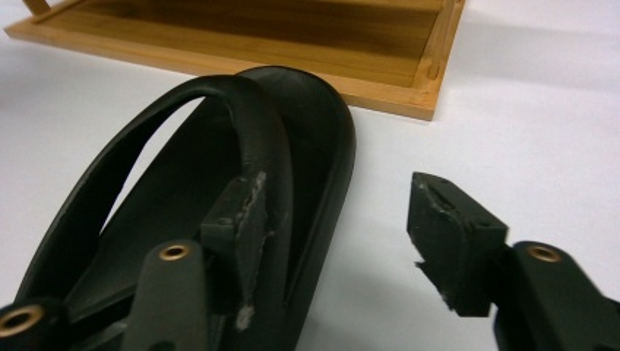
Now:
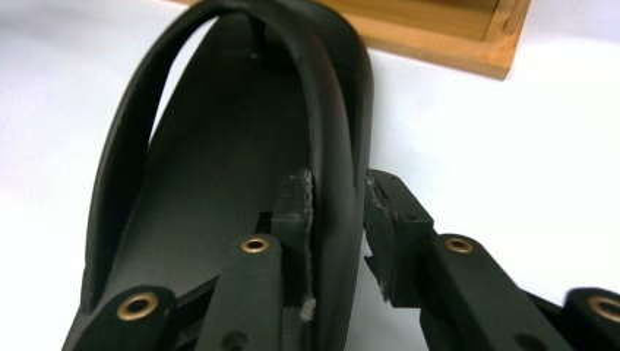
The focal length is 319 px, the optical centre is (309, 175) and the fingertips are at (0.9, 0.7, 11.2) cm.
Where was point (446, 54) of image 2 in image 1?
[379, 100]
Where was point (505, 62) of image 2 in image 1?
[430, 104]
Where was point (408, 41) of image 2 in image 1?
[345, 89]
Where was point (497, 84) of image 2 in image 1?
[426, 125]
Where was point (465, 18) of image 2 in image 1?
[396, 65]
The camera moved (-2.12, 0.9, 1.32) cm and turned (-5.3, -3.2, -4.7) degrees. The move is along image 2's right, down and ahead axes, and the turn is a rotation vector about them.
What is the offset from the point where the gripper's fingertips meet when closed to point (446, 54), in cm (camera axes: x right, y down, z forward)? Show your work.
Same point in image 1: (379, 100)
Lens distortion: small
Corrected for the turn = (379, 100) rotated by (5.3, 3.2, 4.7) degrees = (407, 74)
Disparity in x = 407 − 446 = -39 px
Pixels from centre = 407 − 309 = 98 px
Depth = (focal length × move right − pixels from centre × move ahead) / disparity = (319 × (-2.12) − 98 × 1.32) / (-39) = (-676.28 − 129.36) / (-39) = -805.64 / (-39) = 20.7 cm
Right of the camera = (x − centre x) × depth / focal length = (446 − 309) × 20.7 / 319 = 8.9 cm
Down from the camera = (y − centre y) × depth / focal length = (54 − 175) × 20.7 / 319 = -7.9 cm
Offset = (right, down, depth) − fingertips = (8.9, -7.9, 20.7) − (0.9, 0.7, 11.2) = (8.0, -8.6, 9.5) cm
Is that point where the fingertips would close? no
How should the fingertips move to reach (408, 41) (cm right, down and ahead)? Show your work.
Same point in image 1: (345, 89)
Lens distortion: small
Corrected for the turn = (345, 89) rotated by (5.3, 3.2, 4.7) degrees = (373, 60)
Disparity in x = 373 − 408 = -35 px
Pixels from centre = 373 − 309 = 64 px
Depth = (focal length × move right − pixels from centre × move ahead) / disparity = (319 × (-2.12) − 64 × 1.32) / (-35) = (-676.28 − 84.48) / (-35) = -760.76 / (-35) = 21.7 cm
Right of the camera = (x − centre x) × depth / focal length = (408 − 309) × 21.7 / 319 = 6.7 cm
Down from the camera = (y − centre y) × depth / focal length = (41 − 175) × 21.7 / 319 = -9.1 cm
Offset = (right, down, depth) − fingertips = (6.7, -9.1, 21.7) − (0.9, 0.7, 11.2) = (5.8, -9.8, 10.5) cm
Is that point where the fingertips would close? no
